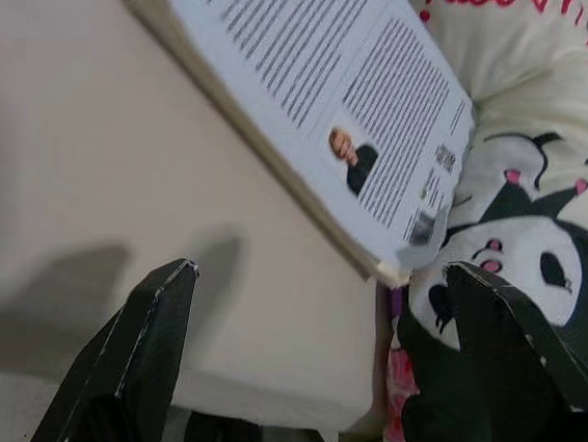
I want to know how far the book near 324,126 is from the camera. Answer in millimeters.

~198 mm

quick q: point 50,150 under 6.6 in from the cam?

yes

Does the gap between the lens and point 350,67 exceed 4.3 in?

yes

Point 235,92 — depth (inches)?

~6.6 in

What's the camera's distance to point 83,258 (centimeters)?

~13.1 cm

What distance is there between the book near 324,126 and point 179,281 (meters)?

~0.123 m

